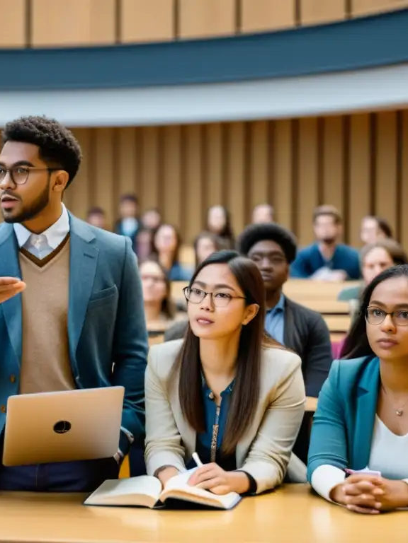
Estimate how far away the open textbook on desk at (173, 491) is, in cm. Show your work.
Edges: (88, 495), (240, 499)
Real size ≈ 34.4 cm
Apparent size = √((240 − 88)² + (499 − 495)²) = 152 px
Focal length ≈ 890 px
Distance from the camera = focal length × real size ÷ apparent size = 890 × 34.4 ÷ 152 = 201.4 cm
